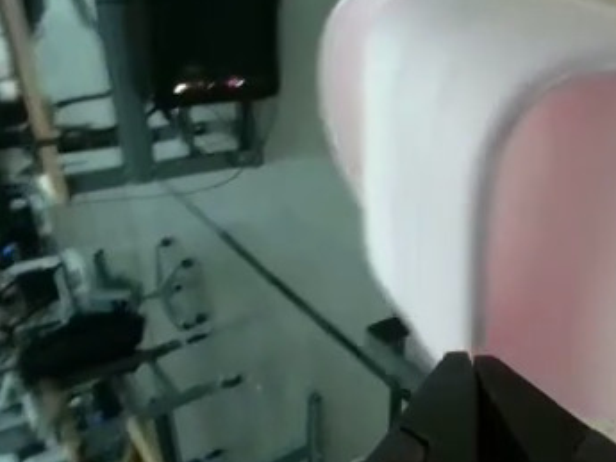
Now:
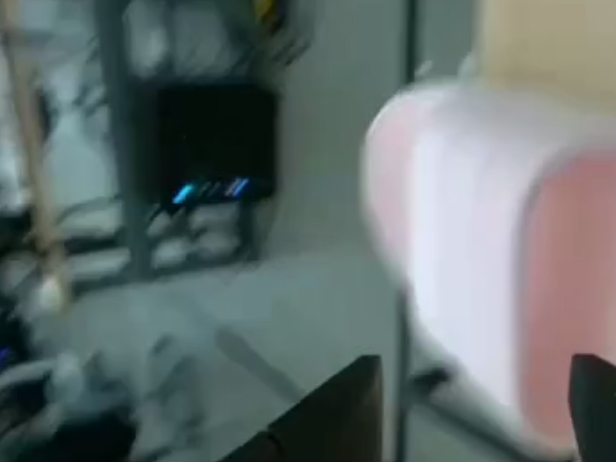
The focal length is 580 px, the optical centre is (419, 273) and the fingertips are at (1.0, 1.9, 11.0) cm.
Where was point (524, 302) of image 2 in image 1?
[485, 255]
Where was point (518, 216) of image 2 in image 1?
[480, 154]
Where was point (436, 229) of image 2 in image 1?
[388, 160]
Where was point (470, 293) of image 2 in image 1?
[422, 243]
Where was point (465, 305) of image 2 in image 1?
[416, 255]
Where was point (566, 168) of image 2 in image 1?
[560, 91]
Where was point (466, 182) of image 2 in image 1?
[423, 104]
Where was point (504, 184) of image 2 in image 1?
[467, 111]
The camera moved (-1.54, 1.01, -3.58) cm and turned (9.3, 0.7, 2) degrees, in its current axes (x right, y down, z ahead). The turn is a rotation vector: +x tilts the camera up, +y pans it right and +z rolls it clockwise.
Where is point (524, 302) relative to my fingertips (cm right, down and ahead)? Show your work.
In image 1: (485, 255)
Lens distortion: small
Without the rotation = (485, 255) rotated by (-9.3, -0.7, -2) degrees = (479, 347)
Disparity in x = 479 − 524 = -45 px
Pixels from centre = 479 − 419 = 60 px
Depth = (focal length × move right − pixels from centre × move ahead) ÷ disparity = (580 × (-1.54) − 60 × (-3.58)) ÷ (-45) = (-893.2 − (-214.8)) ÷ (-45) = -678.4 ÷ (-45) = 15.1 cm
Right of the camera = (x − centre x) × depth ÷ focal length = (524 − 419) × 15.1 ÷ 580 = 2.7 cm
Down from the camera = (y − centre y) × depth ÷ focal length = (302 − 273) × 15.1 ÷ 580 = 0.8 cm
From the fingertips = (right, down, depth) − fingertips = (2.7, 0.8, 15.1) − (1.0, 1.9, 11.0) = (1.7, -1.1, 4.1) cm
Between the fingers? no
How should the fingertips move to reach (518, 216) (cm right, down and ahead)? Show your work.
In image 1: (480, 154)
Lens distortion: small
Without the rotation = (480, 154) rotated by (-9.3, -0.7, -2) degrees = (469, 248)
Disparity in x = 469 − 518 = -49 px
Pixels from centre = 469 − 419 = 50 px
Depth = (focal length × move right − pixels from centre × move ahead) ÷ disparity = (580 × (-1.54) − 50 × (-3.58)) ÷ (-49) = (-893.2 − (-179)) ÷ (-49) = -714.2 ÷ (-49) = 14.6 cm
Right of the camera = (x − centre x) × depth ÷ focal length = (518 − 419) × 14.6 ÷ 580 = 2.5 cm
Down from the camera = (y − centre y) × depth ÷ focal length = (216 − 273) × 14.6 ÷ 580 = -1.4 cm
From the fingertips = (right, down, depth) − fingertips = (2.5, -1.4, 14.6) − (1.0, 1.9, 11.0) = (1.5, -3.3, 3.6) cm
Between the fingers? no
